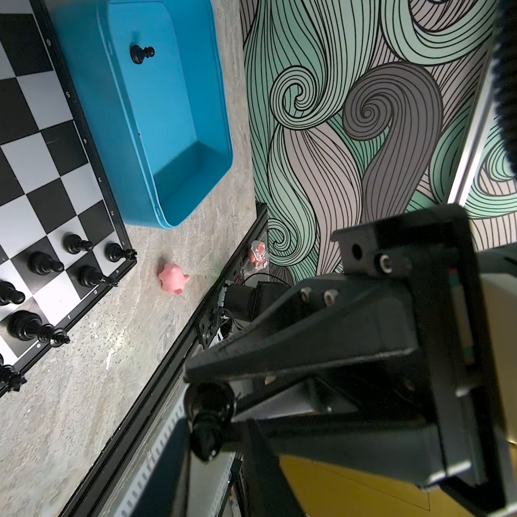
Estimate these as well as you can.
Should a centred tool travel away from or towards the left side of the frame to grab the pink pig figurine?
towards

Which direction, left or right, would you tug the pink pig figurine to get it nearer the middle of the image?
right

